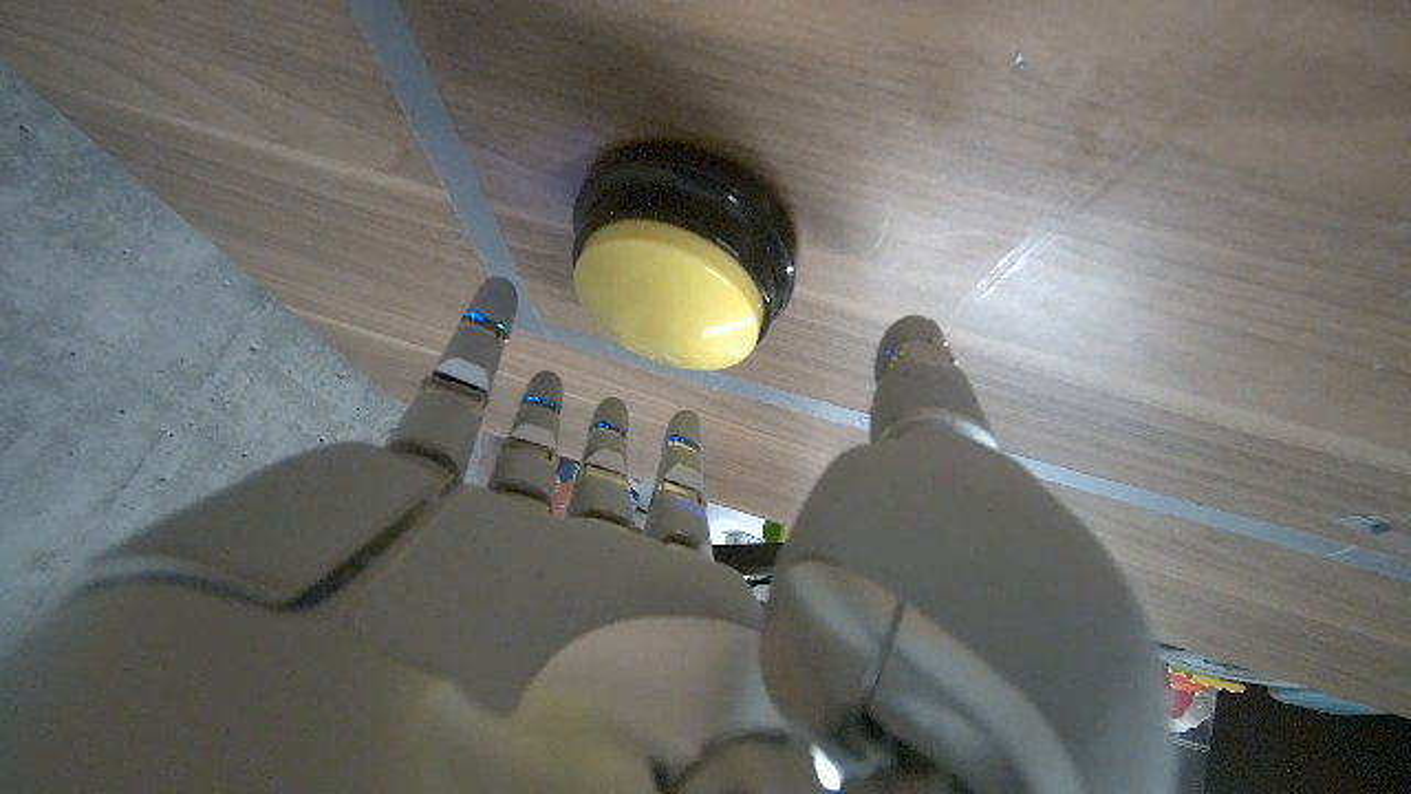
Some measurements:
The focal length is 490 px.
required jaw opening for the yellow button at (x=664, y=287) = 6.7 centimetres.
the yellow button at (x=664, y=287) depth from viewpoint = 16.4 centimetres.
